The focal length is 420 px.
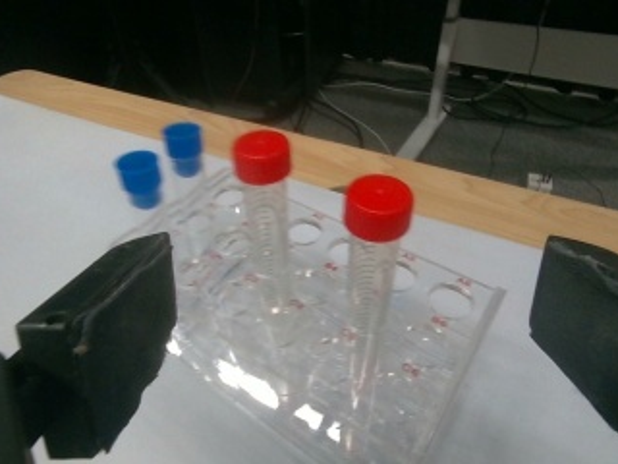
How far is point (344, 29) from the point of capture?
195.8cm

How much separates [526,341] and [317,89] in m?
1.732

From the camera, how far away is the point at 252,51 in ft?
4.759

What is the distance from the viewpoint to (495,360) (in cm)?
22.0

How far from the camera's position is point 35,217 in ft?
1.056

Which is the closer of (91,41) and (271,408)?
(271,408)

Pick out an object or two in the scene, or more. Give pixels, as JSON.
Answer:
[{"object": "clear plastic tube rack", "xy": [327, 377]}]

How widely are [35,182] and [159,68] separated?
1303mm

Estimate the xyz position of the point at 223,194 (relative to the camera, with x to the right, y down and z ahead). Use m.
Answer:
(-0.044, -0.019, 0.216)

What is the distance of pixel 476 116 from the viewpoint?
5.479ft

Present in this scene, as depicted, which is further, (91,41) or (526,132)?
(526,132)

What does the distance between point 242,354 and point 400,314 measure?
0.334 feet

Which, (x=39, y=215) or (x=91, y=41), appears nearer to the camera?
(x=39, y=215)

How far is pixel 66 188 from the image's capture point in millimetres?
349

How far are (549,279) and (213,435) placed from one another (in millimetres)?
170

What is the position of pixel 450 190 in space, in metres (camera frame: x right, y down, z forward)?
(0.123, -0.036, 0.363)

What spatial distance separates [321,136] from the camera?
1616 mm

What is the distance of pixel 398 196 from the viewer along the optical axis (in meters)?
0.122
